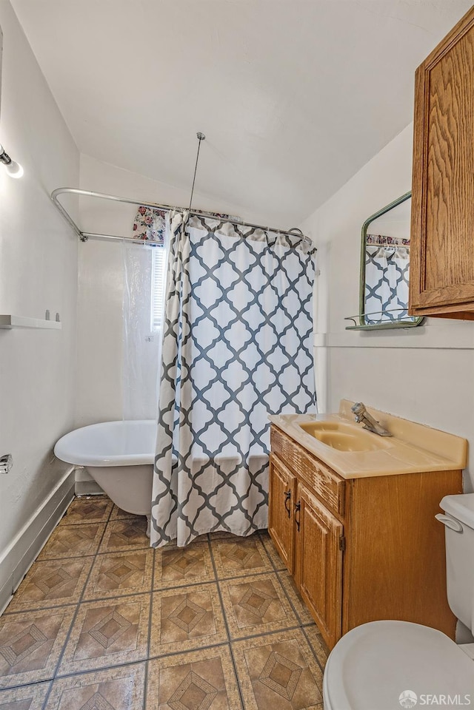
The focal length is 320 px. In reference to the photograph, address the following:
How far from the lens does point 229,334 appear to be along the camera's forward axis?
1.97 metres

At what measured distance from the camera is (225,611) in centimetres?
149

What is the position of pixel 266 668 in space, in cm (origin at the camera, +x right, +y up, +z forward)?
(11, -119, 122)

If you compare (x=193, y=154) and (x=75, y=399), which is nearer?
(x=193, y=154)

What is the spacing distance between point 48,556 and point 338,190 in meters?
2.80

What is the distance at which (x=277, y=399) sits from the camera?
2.08 metres

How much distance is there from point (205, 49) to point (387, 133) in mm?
911

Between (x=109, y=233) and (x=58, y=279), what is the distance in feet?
2.47

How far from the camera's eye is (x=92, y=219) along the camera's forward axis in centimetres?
269

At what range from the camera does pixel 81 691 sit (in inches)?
44.4

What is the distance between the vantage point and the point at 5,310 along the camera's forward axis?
1.51 meters

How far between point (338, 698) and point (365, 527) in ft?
1.52

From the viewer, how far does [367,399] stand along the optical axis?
5.70 feet

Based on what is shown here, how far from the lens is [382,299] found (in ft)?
5.36

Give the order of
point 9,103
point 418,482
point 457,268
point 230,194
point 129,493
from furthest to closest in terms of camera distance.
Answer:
point 230,194, point 129,493, point 9,103, point 418,482, point 457,268

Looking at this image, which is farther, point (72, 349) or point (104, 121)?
point (72, 349)

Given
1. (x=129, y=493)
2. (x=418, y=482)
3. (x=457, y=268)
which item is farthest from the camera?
(x=129, y=493)

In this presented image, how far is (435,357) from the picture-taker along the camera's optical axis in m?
1.31

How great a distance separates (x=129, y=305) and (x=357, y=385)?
1573 millimetres

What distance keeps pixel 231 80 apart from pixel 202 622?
2.45 m

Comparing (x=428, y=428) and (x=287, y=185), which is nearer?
(x=428, y=428)

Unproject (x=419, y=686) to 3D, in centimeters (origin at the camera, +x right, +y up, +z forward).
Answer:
(42, -76, 74)

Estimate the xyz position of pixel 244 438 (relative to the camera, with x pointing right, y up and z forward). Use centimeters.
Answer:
(5, -52, 200)
